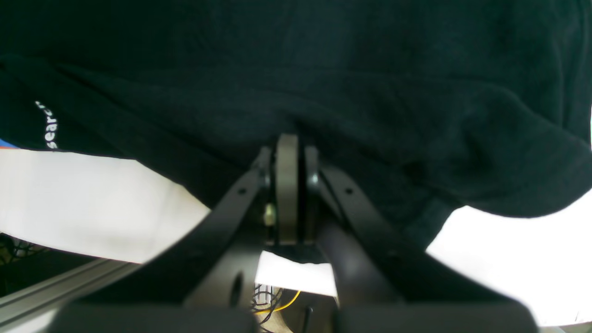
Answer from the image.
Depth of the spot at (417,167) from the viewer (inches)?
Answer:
It's roughly 5.8 inches from the lens.
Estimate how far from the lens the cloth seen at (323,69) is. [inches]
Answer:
Roughly 5.9 inches from the viewpoint.
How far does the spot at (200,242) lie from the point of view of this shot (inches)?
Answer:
2.4 inches, roughly.
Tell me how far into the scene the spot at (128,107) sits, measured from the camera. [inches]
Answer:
About 5.9 inches from the camera.
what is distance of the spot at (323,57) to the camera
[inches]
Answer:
Looks like 5.9 inches.
